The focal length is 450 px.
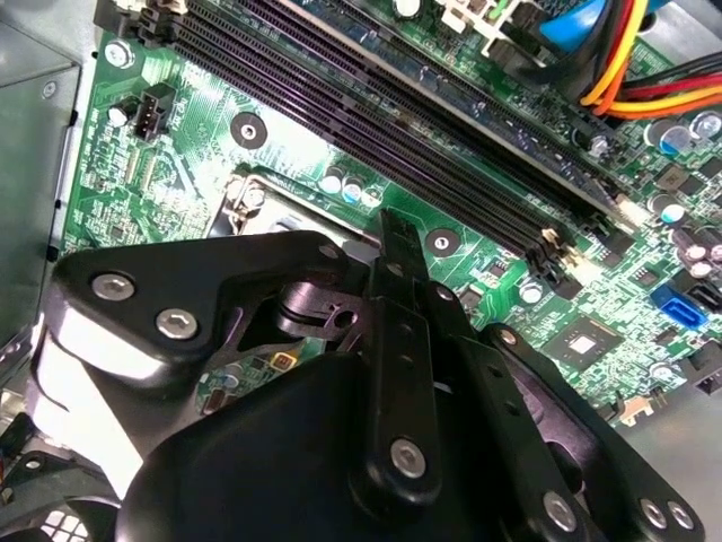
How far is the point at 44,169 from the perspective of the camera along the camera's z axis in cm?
15.6

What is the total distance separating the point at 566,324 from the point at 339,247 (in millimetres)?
101

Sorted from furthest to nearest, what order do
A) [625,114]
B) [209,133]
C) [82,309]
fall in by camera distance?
[209,133] > [625,114] > [82,309]

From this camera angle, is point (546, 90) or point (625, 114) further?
point (546, 90)

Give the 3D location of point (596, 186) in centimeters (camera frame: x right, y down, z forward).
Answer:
(6.1, -2.1, 11.5)

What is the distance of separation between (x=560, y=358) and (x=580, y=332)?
0.015 meters

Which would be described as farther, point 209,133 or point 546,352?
point 546,352

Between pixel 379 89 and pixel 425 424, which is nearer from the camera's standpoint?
pixel 425 424

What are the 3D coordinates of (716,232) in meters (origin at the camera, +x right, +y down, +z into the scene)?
(0.112, -0.012, 0.139)

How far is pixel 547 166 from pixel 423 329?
0.050 m

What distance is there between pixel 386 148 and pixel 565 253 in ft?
0.207

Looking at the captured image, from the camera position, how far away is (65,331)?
0.218 feet

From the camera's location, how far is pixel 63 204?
172mm

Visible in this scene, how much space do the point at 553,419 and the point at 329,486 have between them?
6.5 centimetres

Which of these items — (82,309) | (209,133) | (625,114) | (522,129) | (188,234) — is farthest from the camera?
(188,234)

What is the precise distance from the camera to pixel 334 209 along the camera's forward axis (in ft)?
0.503

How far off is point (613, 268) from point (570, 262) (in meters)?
0.029

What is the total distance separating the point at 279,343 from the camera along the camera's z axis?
10.9 centimetres

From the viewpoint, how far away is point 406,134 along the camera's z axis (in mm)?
133

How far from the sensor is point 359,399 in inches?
3.00

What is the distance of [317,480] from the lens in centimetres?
6.2

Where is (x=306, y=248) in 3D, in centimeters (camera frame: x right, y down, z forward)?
(-1.3, -0.5, 10.9)

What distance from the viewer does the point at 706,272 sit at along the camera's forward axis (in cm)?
13.8
